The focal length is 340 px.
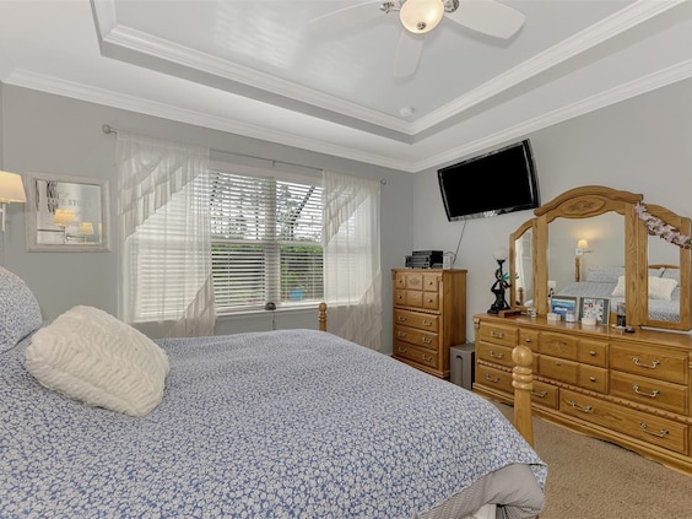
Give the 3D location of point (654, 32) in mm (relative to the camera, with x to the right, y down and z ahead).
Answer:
(1841, -1352, 1985)

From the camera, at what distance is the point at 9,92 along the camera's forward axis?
8.33 ft

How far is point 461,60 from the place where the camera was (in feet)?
8.35

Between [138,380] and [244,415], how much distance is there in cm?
37

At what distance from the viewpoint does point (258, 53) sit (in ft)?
8.22

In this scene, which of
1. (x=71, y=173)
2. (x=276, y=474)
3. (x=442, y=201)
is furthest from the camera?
(x=442, y=201)

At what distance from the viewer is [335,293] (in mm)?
3915

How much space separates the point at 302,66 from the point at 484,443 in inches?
108

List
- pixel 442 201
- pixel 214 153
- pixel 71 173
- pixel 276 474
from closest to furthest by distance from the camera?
pixel 276 474 → pixel 71 173 → pixel 214 153 → pixel 442 201

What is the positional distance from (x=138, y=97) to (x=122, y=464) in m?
2.98

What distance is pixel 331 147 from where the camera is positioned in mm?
3873

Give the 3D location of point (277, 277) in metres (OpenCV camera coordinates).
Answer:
(-0.72, 0.20, 3.65)

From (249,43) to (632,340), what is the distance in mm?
3278

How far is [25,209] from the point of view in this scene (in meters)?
2.59

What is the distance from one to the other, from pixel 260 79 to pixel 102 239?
1.84 m

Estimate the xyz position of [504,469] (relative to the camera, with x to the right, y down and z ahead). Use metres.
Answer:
(0.57, 0.75, 1.20)

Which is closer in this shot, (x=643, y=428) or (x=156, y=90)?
(x=643, y=428)

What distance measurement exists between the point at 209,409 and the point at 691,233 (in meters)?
3.10

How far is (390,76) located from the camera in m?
2.79

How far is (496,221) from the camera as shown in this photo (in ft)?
11.6

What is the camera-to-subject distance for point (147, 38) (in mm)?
2355

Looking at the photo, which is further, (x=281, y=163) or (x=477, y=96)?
(x=281, y=163)
